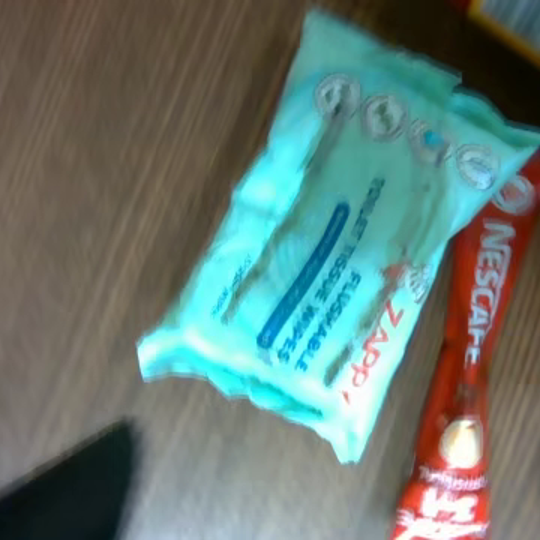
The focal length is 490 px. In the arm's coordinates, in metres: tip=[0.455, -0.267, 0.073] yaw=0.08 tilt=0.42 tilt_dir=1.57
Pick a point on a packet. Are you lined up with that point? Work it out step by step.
Packet: at (393, 152)
Spot straight below the gripper: (336, 381)
Offset right in the image ≈ 0.017 m
Offset up in the image ≈ 0.071 m
Image right, in the arm's axes = (cos(yaw), sin(yaw)) = (cos(0.08), sin(0.08)) = (0.997, 0.080)
Image up, in the arm's axes = (-sin(yaw), cos(yaw)) = (-0.080, 0.997)
Move = offset right · image right + offset up · image up = 0.017 · (0.997, 0.080) + 0.071 · (-0.080, 0.997) = (0.011, 0.072) m
New position = tip + move = (0.455, -0.267) + (0.011, 0.072) = (0.466, -0.195) m
Length of the move = √(0.011² + 0.072²) = 0.073 m
Lined up (within 0.02 m)? 0.073 ≥ 0.02, so no
